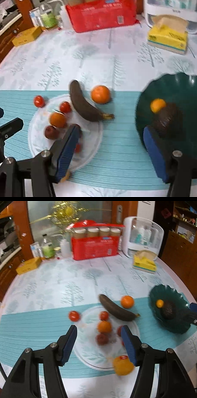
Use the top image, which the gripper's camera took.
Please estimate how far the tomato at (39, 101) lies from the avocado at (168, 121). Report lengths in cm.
31.9
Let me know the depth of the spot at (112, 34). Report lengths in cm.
48.8
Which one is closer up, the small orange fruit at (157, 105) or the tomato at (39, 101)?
small orange fruit
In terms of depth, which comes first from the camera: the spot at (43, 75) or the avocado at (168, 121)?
avocado at (168, 121)
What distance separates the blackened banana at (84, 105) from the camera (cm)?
29.4
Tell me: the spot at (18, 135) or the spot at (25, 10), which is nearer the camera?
spot at (18, 135)
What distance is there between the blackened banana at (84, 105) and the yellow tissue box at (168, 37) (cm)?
33.2
